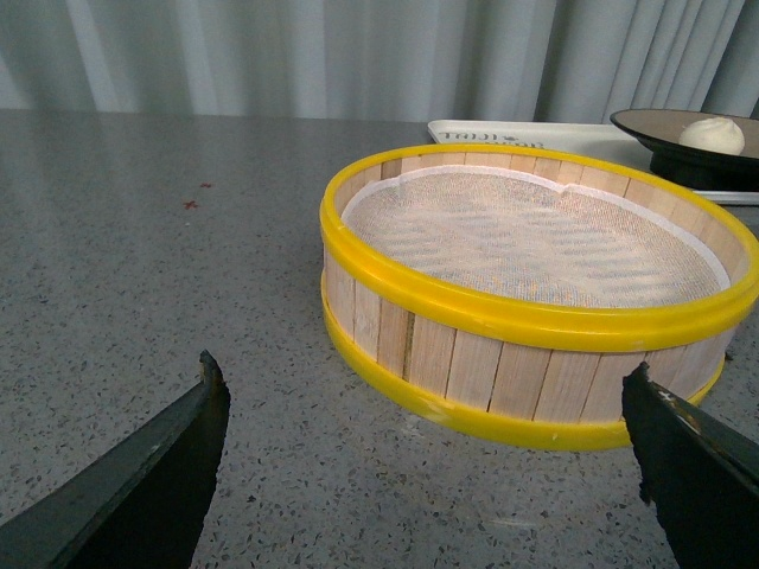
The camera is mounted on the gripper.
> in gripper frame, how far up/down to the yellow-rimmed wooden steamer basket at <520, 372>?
Down by 46 millimeters
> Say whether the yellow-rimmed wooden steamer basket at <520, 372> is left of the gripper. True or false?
False
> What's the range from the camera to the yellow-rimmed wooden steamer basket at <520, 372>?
178 millimeters
